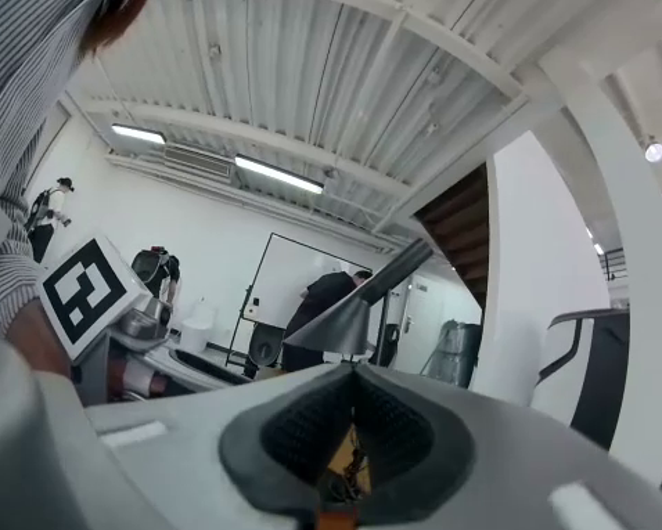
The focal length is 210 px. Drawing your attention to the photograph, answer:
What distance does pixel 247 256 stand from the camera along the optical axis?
3.610 m

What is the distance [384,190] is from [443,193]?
786 millimetres

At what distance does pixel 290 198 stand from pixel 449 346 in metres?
3.583

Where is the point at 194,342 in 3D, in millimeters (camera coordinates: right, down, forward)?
(-1976, 1106, 2686)

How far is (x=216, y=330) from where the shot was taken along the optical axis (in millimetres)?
3290

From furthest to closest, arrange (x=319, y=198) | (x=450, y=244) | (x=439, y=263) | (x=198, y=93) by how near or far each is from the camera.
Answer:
(x=439, y=263) → (x=319, y=198) → (x=450, y=244) → (x=198, y=93)

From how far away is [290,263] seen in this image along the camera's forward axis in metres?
2.166

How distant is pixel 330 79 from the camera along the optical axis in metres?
1.493

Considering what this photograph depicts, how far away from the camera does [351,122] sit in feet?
6.042

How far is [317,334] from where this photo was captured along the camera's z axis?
1.149 feet

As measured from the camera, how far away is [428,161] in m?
2.059

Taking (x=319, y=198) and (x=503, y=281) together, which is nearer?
(x=503, y=281)

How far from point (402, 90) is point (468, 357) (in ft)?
9.688

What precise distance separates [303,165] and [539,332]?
10.656 feet

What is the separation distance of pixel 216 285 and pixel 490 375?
3820 millimetres

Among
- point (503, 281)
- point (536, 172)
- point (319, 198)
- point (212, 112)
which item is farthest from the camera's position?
point (319, 198)

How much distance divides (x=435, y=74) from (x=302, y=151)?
5.389 ft

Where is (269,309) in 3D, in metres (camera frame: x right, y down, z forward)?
(-0.610, 0.436, 2.024)

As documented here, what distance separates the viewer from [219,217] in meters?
3.606

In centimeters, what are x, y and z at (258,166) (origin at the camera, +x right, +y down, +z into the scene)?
(-92.3, -121.4, 242.4)

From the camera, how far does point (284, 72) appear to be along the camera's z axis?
1.507 meters

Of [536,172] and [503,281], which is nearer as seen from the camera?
[503,281]

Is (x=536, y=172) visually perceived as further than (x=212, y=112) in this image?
No
